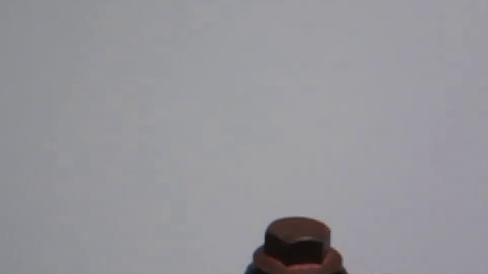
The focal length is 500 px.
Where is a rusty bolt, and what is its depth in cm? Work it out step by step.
Pixel: (296, 239)
Opposite edges: (265, 241), (329, 241)
Span in the image = 329 − 265 = 64 px
Physical span ≈ 1.4 cm
Depth = focal length × physical span ÷ span in the image = 500 × 1.4 ÷ 64 = 10.9 cm
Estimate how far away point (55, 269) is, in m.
0.715
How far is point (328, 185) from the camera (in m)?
0.643
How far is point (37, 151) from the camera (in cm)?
70.4
